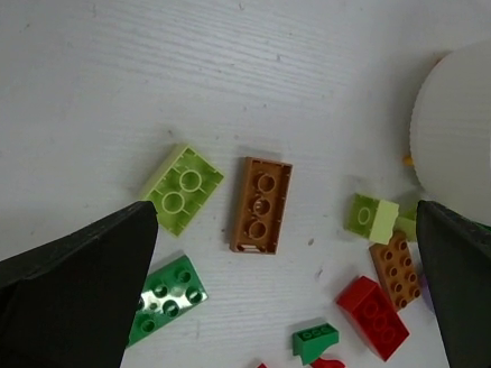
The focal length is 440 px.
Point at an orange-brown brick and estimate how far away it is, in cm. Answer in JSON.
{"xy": [392, 257], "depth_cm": 36.0}
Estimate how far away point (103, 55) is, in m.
0.248
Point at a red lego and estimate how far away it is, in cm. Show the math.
Pixel: (362, 300)
Edge pixels: (359, 329), (391, 304)
Size in pixels = sqrt((391 - 359)^2 + (329 - 304)^2) = 41 px
Physical size ≈ 3.2 cm
Depth = focal length * physical size / size in pixels = 440 * 3.2 / 41 = 34.3 cm
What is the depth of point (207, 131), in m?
0.283
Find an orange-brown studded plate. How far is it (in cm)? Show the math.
Pixel: (260, 208)
Edge pixels: (253, 252), (269, 160)
Size in pixels = sqrt((269 - 253)^2 + (252 - 160)^2) = 93 px
Physical size ≈ 6.3 cm
Depth = focal length * physical size / size in pixels = 440 * 6.3 / 93 = 29.8 cm
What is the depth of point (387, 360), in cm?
38.4
